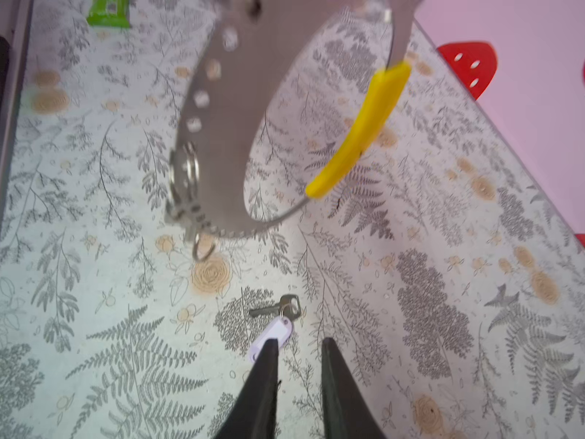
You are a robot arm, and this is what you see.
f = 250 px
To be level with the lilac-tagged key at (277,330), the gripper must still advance 0.11 metres.
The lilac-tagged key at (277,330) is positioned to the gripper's left.
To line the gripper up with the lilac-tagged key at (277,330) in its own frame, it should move 0.02 metres left and 0.12 metres down.
